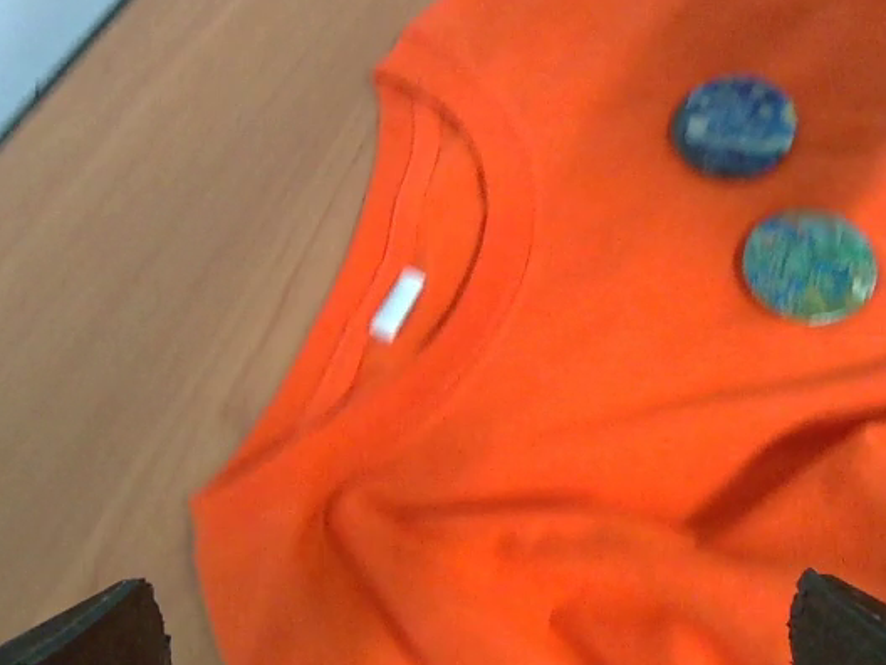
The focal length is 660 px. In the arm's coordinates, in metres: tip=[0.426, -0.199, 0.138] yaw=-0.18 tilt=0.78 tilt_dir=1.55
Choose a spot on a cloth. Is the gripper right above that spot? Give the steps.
Cloth: at (509, 538)
Going straight down, the gripper lands at: (535, 615)
Gap right in the image ≈ -0.007 m
Gap up in the image ≈ 0.024 m
Image right, in the arm's axes = (cos(yaw), sin(yaw)) = (cos(-0.18), sin(-0.18)) = (0.984, -0.179)
Image up, in the arm's axes = (-sin(yaw), cos(yaw)) = (0.179, 0.984)
Move = gap right × image right + gap up × image up = -0.007 × (0.984, -0.179) + 0.024 × (0.179, 0.984) = (-0.003, 0.025) m
Target = tip + move = (0.426, -0.199) + (-0.003, 0.025) = (0.423, -0.174) m
Distance to move = √((-0.003)² + 0.025²) = 0.025 m
Lined up (within 0.02 m)? 0.025 ≥ 0.02, so no
